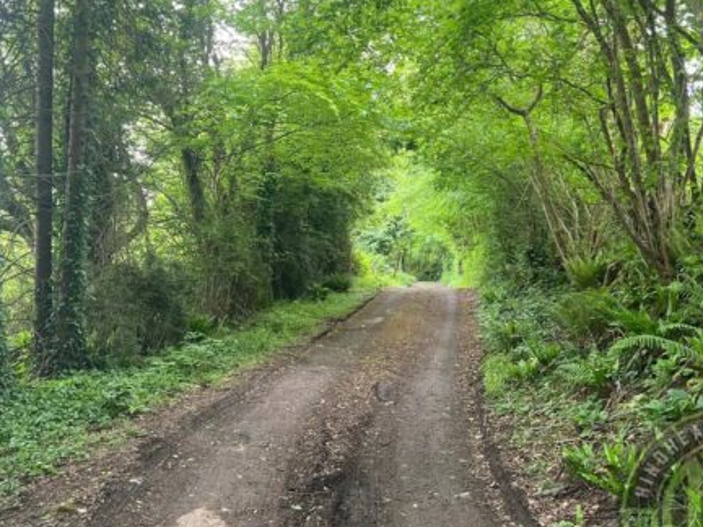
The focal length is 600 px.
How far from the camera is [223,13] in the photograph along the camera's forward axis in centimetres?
1322

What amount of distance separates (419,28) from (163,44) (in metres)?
4.39

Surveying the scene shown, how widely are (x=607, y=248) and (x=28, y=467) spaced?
10.5 metres

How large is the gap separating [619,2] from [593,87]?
2268mm

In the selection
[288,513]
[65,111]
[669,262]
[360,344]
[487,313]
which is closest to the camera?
[288,513]

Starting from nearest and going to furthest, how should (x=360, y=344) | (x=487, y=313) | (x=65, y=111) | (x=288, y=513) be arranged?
(x=288, y=513) → (x=65, y=111) → (x=360, y=344) → (x=487, y=313)

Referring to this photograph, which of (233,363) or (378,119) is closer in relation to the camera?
(233,363)

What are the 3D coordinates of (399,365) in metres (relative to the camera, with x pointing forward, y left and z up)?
(10.45, -0.84, -1.77)

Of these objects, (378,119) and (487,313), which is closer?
(378,119)

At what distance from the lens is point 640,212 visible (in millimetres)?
8149

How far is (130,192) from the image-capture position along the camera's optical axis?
11.1m

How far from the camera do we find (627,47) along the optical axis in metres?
7.60

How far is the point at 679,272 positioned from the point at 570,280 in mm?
5517

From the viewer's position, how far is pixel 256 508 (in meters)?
4.78

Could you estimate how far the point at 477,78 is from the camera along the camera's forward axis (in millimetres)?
9287

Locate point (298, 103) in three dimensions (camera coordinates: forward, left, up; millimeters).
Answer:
(12122, 1066, 3232)

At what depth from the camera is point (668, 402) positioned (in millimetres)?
4794

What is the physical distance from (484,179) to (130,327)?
10.5 meters

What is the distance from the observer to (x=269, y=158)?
14.9 metres

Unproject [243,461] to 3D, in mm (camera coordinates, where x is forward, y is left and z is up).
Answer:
(5780, 1038, -1897)

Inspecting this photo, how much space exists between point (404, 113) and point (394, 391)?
602cm

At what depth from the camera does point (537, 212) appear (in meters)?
16.6

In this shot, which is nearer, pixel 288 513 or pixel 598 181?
pixel 288 513
